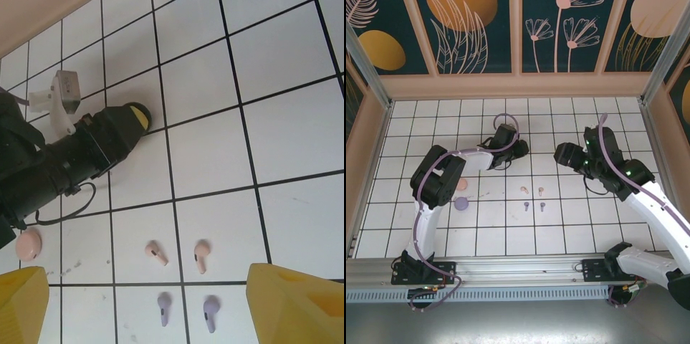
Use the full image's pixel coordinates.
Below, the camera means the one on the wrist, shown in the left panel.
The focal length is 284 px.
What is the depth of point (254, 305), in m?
0.087
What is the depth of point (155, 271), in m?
0.353
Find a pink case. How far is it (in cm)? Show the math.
Location: (29, 244)
Edge pixels: (28, 229), (28, 261)
Size in the image = 261 − 229 = 32 px
Real size ≈ 5.3 cm
Depth = focal length × real size ÷ size in the image = 284 × 5.3 ÷ 32 = 47.0 cm
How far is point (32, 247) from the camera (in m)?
0.457
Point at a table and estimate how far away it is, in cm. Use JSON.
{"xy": [298, 201], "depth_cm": 28.7}
